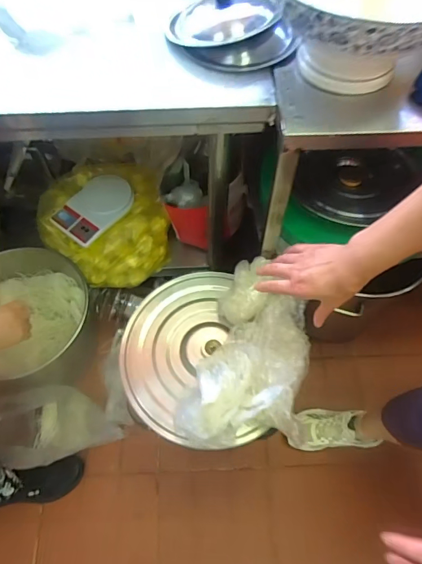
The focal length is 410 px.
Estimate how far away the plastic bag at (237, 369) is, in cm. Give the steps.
Opposite edges: (265, 260), (193, 444)
True size ≈ 37.4 cm
Size in the image = √((265 − 193)² + (444 − 260)²) = 198 px
Depth = focal length × true size ÷ size in the image = 410 × 37.4 ÷ 198 = 77.4 cm
